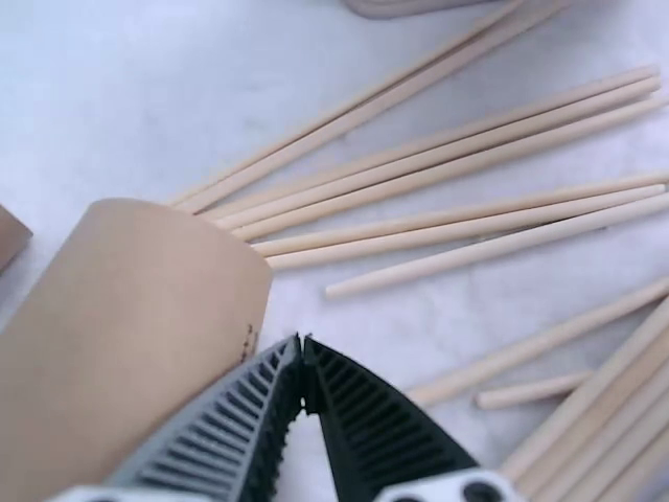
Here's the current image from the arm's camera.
Operator: Estimate the distance that separates the spot at pixel [454, 191] and the spot at pixel [117, 167]. Use meters. Round it. Answer in a sentence.
Robot: Measured in 3D, the distance from the spot at pixel [454, 191] to the spot at pixel [117, 167] is 0.14 metres.
Operator: Say the depth of the spot at pixel [117, 167]. Use meters. Round it. Answer in a sentence.
Robot: Relative to the camera, the spot at pixel [117, 167] sits at a depth of 0.20 metres.
Operator: What's the depth to the spot at pixel [454, 191] in meters? Round it. Answer in a sentence.
Robot: The distance between the camera and the spot at pixel [454, 191] comes out to 0.18 metres.
Operator: Camera distance of the spot at pixel [427, 65] in meters? Round it. Answer in a sentence.
Robot: The distance between the camera and the spot at pixel [427, 65] comes out to 0.20 metres.
Operator: If you measured from the camera, would the spot at pixel [654, 349] or the spot at pixel [195, 174] be closer? Answer in a sentence.
Robot: For the spot at pixel [654, 349] versus the spot at pixel [195, 174], closer to the camera is the spot at pixel [654, 349].
Operator: What is the depth value of the spot at pixel [183, 54] in meters? Round it. Answer in a sentence.
Robot: The estimated depth of the spot at pixel [183, 54] from the camera is 0.21 metres.
Operator: How far off is the spot at pixel [576, 420] from whoever took this picture in meters? Round it. Answer in a sentence.
Robot: The range from the camera to the spot at pixel [576, 420] is 0.15 metres.
Operator: how far apart the spot at pixel [654, 349] and the spot at pixel [183, 54]
Use meters. Round it. Answer in a sentence.
Robot: A straight line from the spot at pixel [654, 349] to the spot at pixel [183, 54] would be 0.22 metres long.
